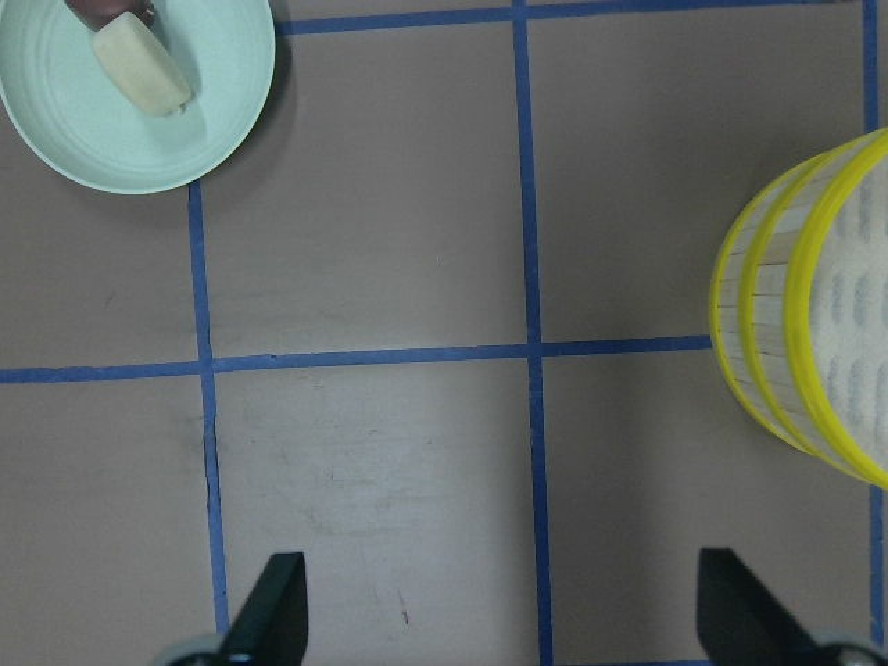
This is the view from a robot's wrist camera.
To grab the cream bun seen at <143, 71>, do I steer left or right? left
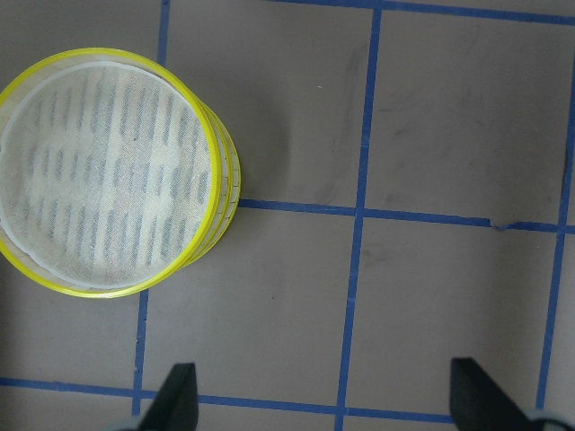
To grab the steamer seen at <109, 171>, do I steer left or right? left
